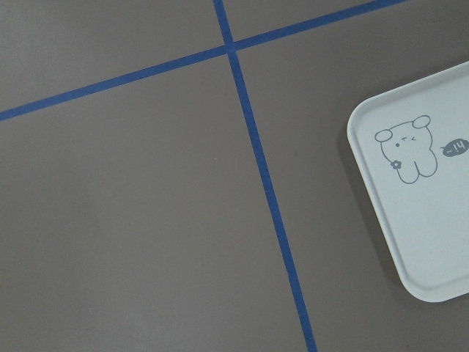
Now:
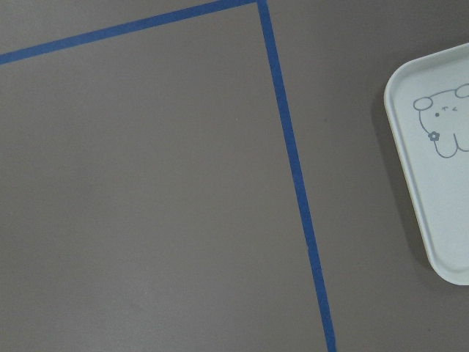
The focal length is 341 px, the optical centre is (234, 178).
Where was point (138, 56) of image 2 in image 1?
[124, 106]
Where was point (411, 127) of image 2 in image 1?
[374, 158]
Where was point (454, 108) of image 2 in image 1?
[413, 138]
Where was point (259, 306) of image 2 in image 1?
[246, 331]
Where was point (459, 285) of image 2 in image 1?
[432, 302]
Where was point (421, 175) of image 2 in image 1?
[388, 201]
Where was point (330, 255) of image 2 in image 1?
[309, 280]
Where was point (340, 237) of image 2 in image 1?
[317, 262]
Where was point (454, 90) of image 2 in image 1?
[411, 122]
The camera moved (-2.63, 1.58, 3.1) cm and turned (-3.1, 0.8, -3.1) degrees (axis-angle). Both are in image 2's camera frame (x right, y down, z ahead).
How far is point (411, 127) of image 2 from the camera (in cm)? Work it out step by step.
In image 1: (374, 158)
Lens distortion: small
With the camera's turn undone = (374, 158) rotated by (3.1, -0.8, 3.1) degrees = (370, 147)
Parallax in x = 370 − 411 = -41 px
Pixels from centre = 370 − 234 = 136 px
Depth = (focal length × move right − pixels from centre × move ahead) / parallax = (341 × (-2.63) − 136 × 3.1) / (-41) = (-896.83 − 421.6) / (-41) = -1318.43 / (-41) = 32.2 cm
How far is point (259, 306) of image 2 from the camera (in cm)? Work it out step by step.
In image 1: (246, 331)
Lens distortion: small
With the camera's turn undone = (246, 331) rotated by (3.1, -0.8, 3.1) degrees = (233, 310)
Parallax in x = 233 − 259 = -26 px
Pixels from centre = 233 − 234 = -1 px
Depth = (focal length × move right − pixels from centre × move ahead) / parallax = (341 × (-2.63) − (-1) × 3.1) / (-26) = (-896.83 − (-3.1)) / (-26) = -893.73 / (-26) = 34.4 cm
